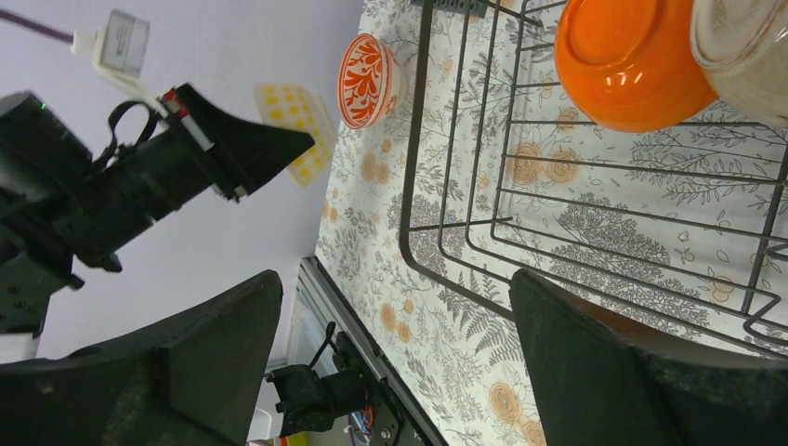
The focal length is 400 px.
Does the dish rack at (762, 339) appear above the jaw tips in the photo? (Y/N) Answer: N
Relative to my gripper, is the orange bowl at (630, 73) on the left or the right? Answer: right
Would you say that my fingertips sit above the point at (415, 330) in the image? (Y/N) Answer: Y
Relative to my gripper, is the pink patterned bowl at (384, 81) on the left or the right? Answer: left
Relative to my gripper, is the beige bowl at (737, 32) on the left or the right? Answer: right
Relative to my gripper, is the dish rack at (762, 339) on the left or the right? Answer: right
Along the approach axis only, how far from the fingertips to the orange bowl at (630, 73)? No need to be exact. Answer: 0.13 m
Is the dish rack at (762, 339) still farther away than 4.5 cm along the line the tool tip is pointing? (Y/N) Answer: N
